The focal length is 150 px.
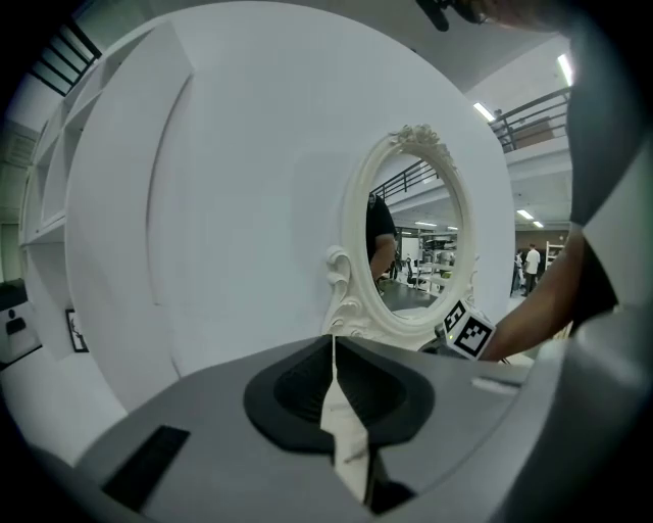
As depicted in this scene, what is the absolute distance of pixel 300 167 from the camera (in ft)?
1.202

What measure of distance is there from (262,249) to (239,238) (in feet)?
0.223

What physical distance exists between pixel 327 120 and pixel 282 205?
0.295 meters

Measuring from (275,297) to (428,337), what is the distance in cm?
55.0

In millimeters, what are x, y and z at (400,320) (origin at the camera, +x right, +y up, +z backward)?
(222, -184, -439)

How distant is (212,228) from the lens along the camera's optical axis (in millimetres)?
340

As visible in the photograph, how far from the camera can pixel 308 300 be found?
16.10 inches

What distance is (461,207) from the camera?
478 millimetres

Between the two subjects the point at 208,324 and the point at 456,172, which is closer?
the point at 208,324

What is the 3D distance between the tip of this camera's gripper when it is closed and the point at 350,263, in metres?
0.272

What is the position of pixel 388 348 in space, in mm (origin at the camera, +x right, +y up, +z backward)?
(35, -52, -82)

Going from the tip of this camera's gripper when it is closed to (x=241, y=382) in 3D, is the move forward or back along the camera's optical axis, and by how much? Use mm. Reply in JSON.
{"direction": "back", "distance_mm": 61}

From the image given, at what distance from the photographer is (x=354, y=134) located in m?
0.374

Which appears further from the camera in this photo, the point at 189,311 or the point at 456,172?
the point at 456,172

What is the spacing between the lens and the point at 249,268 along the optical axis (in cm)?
37.0

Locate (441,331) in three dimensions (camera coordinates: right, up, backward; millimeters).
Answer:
(210, -132, -237)

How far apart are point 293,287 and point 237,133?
0.466 metres

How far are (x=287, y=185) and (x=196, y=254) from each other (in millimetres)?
306

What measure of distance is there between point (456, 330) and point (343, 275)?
265mm

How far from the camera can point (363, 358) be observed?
74mm

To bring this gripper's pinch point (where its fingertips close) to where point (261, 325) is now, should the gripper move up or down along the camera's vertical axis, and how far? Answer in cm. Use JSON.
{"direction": "down", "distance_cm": 12.4}

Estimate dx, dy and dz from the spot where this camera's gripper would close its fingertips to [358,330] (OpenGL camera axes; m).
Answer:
(0.072, -0.136, -0.287)

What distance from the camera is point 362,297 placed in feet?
1.284

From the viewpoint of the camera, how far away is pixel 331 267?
0.399 meters
